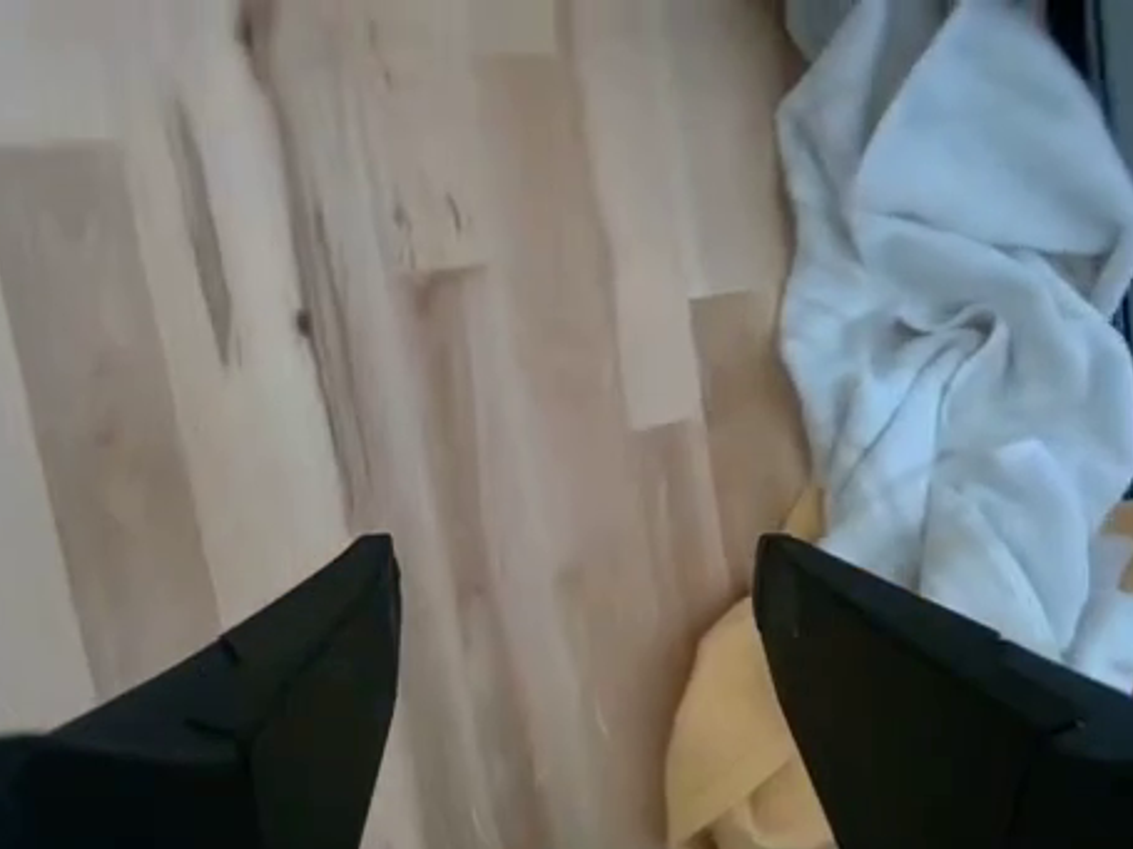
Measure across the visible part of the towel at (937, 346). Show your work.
Actual size ≈ 16.3 cm
Edges: (780, 348), (1124, 344)
Apparent size = √((1124 − 780)² + (348 − 344)²) = 344 px
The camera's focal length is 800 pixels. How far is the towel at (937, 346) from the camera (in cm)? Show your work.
Depth = focal length × actual size ÷ apparent size = 800 × 16.3 ÷ 344 = 37.9 cm
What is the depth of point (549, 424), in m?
0.334
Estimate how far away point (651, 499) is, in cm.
35.4
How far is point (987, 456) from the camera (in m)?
0.361
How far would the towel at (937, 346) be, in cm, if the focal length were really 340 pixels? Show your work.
Depth = focal length × actual size ÷ apparent size = 340 × 16.3 ÷ 344 = 16.1 cm
